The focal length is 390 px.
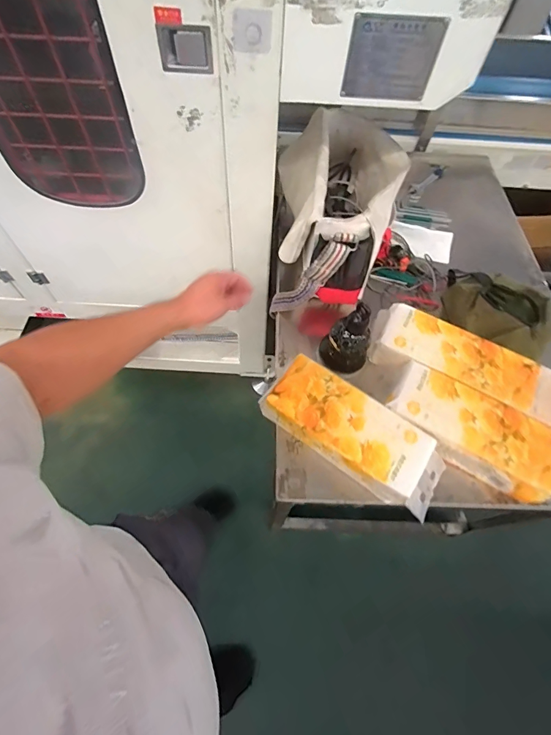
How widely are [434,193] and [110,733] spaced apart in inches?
63.84

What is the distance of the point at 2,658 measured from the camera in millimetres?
221

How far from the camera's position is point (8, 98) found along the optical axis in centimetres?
65.4

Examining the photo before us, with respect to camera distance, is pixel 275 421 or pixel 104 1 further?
pixel 275 421

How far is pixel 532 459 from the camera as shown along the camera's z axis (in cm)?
74.1

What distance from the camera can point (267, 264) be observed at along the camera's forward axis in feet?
3.300

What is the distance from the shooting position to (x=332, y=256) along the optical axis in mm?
782

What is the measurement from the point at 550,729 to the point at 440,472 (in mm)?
1006

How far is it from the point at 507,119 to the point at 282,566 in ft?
6.515

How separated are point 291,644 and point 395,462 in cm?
137.1

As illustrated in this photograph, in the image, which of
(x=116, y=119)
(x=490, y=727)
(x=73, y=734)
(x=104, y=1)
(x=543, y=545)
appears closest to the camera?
(x=73, y=734)

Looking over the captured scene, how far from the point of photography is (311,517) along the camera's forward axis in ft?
4.714

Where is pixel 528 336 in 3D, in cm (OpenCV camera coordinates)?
(56.4, -7.6, 87.5)

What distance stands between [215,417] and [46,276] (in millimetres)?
974

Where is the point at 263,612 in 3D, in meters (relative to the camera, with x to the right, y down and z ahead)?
(-0.053, 1.032, 1.791)

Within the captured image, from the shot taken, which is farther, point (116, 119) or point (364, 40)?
point (116, 119)

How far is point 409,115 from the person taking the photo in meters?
1.257

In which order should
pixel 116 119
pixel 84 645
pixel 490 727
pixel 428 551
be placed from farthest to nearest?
1. pixel 428 551
2. pixel 490 727
3. pixel 116 119
4. pixel 84 645

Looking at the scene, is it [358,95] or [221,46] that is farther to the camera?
[358,95]

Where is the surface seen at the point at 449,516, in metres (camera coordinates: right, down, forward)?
(0.610, 0.512, 1.446)

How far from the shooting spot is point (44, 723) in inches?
8.81

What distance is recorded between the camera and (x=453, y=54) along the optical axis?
55.9 centimetres

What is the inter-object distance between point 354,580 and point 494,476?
3.887 ft
